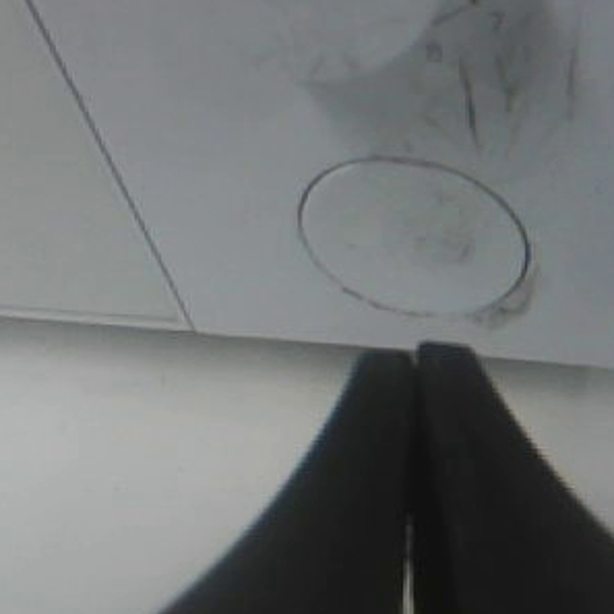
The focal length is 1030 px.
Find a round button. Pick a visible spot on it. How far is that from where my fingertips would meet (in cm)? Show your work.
Where the fingertips would meet: at (410, 423), depth ≈ 12.0 cm
Round button: at (414, 240), depth ≈ 15.9 cm
Ahead = object depth - fingertip depth = 15.9 - 12.0 = 3.9 cm
Right of the fingertips ≈ 0.1 cm
Down from the fingertips ≈ -1.8 cm
Distance = √(ahead² + right² + down²) = √(3.9² + 0.1² + (-1.8)²) = 4.3 cm
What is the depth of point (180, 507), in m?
0.185
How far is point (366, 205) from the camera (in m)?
0.156
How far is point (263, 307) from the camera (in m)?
0.181
